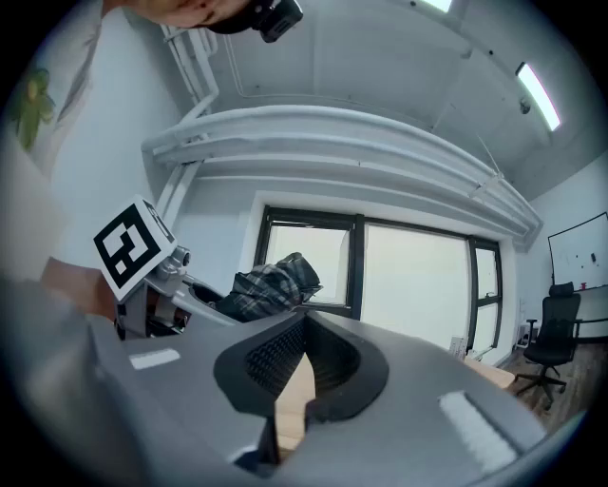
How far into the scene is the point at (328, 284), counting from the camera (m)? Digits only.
1.230

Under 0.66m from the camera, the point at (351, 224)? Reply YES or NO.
NO

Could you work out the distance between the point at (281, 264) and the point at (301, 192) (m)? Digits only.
0.975

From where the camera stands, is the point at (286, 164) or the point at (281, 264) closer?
point at (281, 264)

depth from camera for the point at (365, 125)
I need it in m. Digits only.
0.653

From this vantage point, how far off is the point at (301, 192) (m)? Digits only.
1.076

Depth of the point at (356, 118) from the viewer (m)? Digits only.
0.638

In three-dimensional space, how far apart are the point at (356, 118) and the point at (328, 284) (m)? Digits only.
1.230

